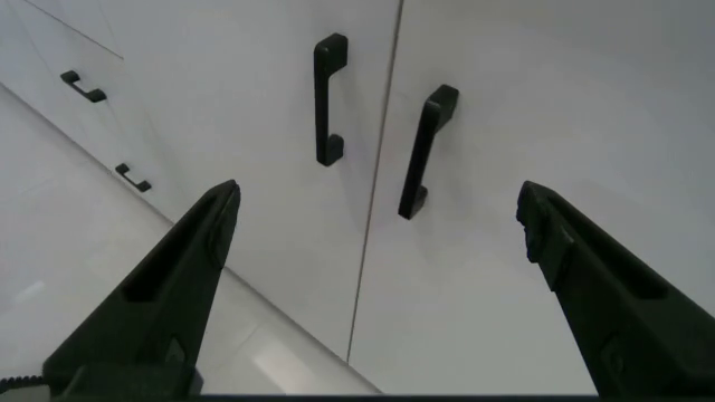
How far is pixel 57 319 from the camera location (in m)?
0.79

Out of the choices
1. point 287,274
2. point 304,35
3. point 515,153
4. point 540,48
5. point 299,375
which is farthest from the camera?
point 299,375

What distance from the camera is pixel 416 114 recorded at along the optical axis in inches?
8.59

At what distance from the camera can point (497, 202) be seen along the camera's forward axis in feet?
0.71

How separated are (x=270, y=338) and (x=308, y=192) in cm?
52.9

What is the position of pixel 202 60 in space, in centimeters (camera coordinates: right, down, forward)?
(-14.1, -13.2, 33.9)

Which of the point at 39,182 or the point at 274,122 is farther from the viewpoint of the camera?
the point at 39,182

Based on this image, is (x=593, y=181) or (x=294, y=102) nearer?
(x=593, y=181)

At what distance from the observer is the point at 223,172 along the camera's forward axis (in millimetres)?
465

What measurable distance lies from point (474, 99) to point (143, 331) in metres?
0.18

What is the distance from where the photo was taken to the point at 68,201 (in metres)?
0.98

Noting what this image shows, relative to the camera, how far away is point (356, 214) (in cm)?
32.5

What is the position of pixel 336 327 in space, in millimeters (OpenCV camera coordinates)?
(-24, 185, 535)

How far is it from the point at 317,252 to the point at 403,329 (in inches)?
5.05

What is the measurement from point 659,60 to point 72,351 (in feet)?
0.63

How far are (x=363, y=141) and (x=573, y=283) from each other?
0.19 metres

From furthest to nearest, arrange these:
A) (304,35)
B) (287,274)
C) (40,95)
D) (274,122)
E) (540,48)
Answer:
(40,95) → (287,274) → (274,122) → (304,35) → (540,48)

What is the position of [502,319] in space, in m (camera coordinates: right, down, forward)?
(0.114, 0.090, 0.277)

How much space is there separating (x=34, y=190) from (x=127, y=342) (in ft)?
4.11

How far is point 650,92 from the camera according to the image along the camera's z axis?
13.9 cm

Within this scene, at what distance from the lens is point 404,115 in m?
0.22

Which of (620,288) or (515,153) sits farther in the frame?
(515,153)

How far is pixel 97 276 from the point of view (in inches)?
33.53
